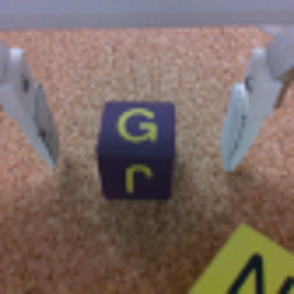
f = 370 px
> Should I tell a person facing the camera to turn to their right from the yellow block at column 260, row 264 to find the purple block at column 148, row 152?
Yes
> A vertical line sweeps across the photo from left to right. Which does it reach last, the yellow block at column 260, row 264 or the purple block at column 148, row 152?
The yellow block
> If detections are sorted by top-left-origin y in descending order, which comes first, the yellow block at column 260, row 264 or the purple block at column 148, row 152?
The yellow block
